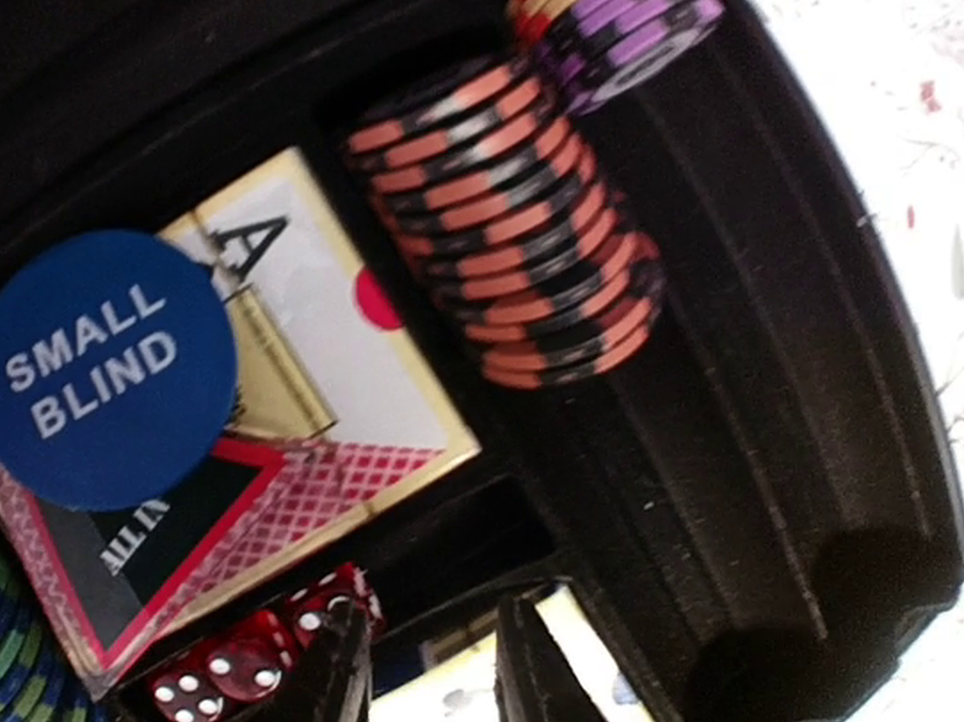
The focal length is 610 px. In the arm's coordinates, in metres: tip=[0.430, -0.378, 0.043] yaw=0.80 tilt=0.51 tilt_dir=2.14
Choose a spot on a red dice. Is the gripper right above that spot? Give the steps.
Red dice: at (185, 696)
Where the gripper would land: (418, 569)
Gap right in the image: about -0.050 m
Gap up in the image: about -0.026 m
Image right, in the arm's axes = (cos(yaw), sin(yaw)) = (cos(0.80), sin(0.80)) = (0.697, 0.717)
Image up, in the arm's axes = (-sin(yaw), cos(yaw)) = (-0.717, 0.697)
Move = gap right * image right + gap up * image up = -0.050 * (0.697, 0.717) + (-0.026) * (-0.717, 0.697) = (-0.016, -0.054) m
Goal = tip + move = (0.430, -0.378) + (-0.016, -0.054) = (0.414, -0.432) m
Length of the move = sqrt((-0.016)^2 + (-0.054)^2) = 0.056 m
Lined up (within 0.02 m)? 0.056 >= 0.02, so no
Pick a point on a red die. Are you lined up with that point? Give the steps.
Red die: at (249, 660)
Where the gripper would land: (418, 569)
Gap right in the image: about -0.035 m
Gap up in the image: about -0.016 m
Image right, in the arm's axes = (cos(yaw), sin(yaw)) = (cos(0.80), sin(0.80)) = (0.697, 0.717)
Image up, in the arm's axes = (-sin(yaw), cos(yaw)) = (-0.717, 0.697)
Move = gap right * image right + gap up * image up = -0.035 * (0.697, 0.717) + (-0.016) * (-0.717, 0.697) = (-0.013, -0.036) m
Goal = tip + move = (0.430, -0.378) + (-0.013, -0.036) = (0.417, -0.414) m
Length of the move = sqrt((-0.013)^2 + (-0.036)^2) = 0.038 m
Lined up (within 0.02 m)? 0.038 >= 0.02, so no
